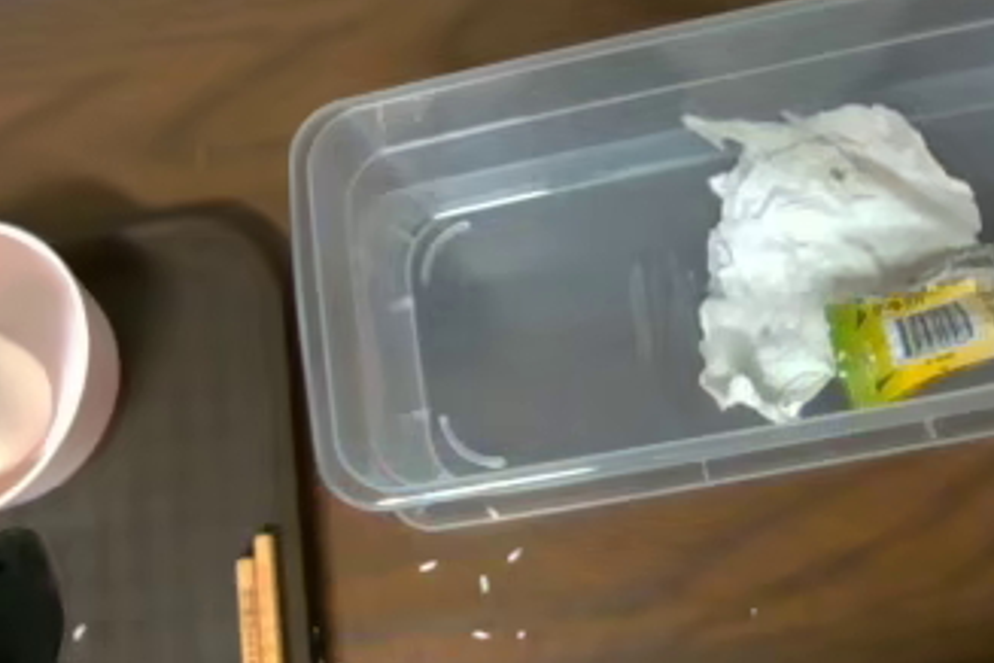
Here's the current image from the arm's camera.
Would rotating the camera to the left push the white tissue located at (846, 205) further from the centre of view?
yes
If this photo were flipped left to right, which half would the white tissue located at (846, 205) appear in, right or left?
left
